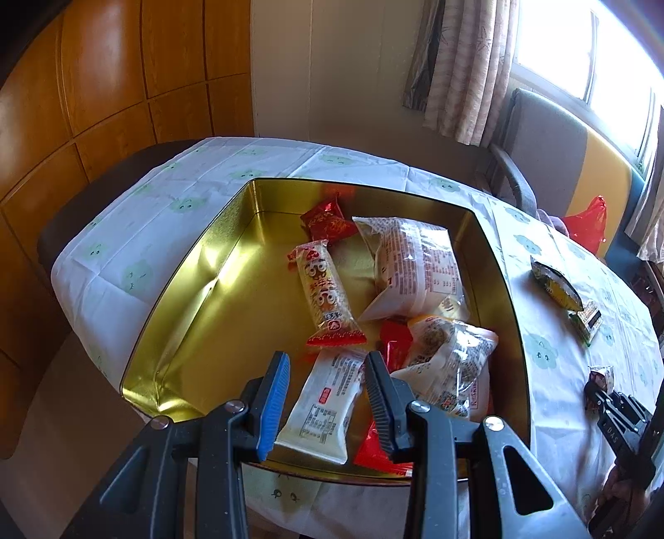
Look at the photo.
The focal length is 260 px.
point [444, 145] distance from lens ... 1.076 metres
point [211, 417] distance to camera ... 0.070 metres
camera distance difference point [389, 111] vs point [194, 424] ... 1.001 metres
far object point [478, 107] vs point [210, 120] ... point [210, 120]
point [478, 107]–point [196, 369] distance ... 1.172 metres
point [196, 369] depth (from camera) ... 0.185 metres
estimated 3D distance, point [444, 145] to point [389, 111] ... 0.335 metres
